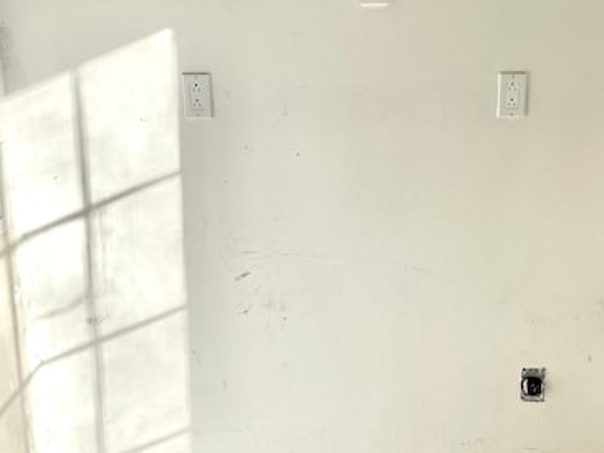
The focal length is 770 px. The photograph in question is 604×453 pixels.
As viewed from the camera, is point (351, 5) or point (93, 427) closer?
point (351, 5)

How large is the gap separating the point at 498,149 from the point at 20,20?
1251mm

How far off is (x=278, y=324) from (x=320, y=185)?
0.42 metres

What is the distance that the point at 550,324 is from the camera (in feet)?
6.95

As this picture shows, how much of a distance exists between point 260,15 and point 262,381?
1015 mm

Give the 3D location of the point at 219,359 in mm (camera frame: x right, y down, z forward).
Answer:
(-227, 370, 2231)

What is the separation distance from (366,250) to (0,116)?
998 millimetres

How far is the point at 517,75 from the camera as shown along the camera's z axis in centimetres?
190

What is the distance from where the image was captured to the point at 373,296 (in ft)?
7.03

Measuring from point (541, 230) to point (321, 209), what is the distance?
596 millimetres

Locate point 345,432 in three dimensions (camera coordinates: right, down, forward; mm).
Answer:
(128, 595, 2287)

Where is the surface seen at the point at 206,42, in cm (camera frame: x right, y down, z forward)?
(-24, -46, 195)

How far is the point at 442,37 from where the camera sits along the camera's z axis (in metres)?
1.89

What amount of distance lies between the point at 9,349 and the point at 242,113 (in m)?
0.86

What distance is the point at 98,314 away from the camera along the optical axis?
222 centimetres

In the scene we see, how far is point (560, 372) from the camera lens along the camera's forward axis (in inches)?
85.1

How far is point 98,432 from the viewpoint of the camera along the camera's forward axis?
2.33 metres

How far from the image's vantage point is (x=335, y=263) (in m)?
2.12

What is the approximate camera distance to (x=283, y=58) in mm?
1947

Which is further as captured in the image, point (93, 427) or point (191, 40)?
point (93, 427)
